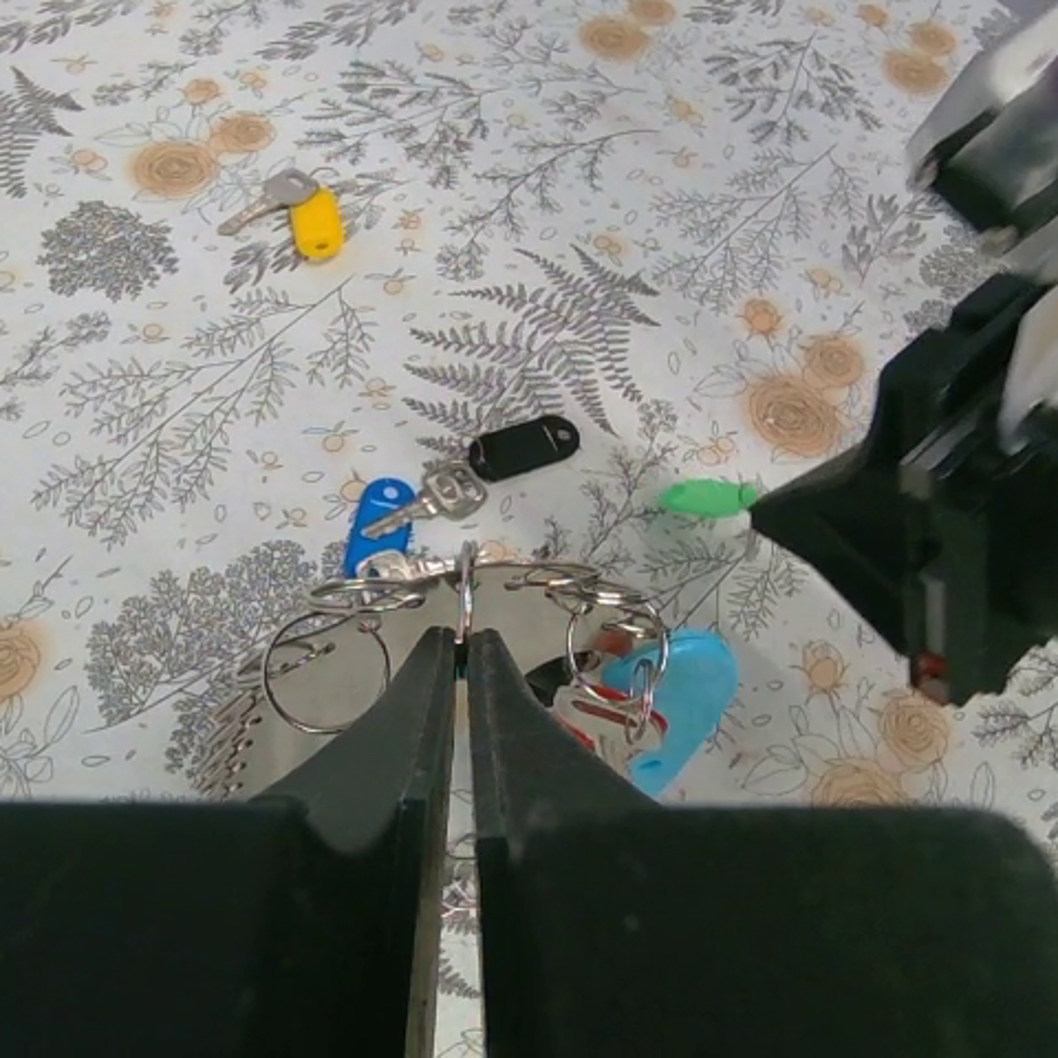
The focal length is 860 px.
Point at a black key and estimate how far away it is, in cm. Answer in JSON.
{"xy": [530, 446], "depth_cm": 35.2}
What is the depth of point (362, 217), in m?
0.404
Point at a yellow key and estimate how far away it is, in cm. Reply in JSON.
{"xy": [320, 232], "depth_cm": 38.9}
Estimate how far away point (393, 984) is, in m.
0.061
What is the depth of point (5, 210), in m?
0.385
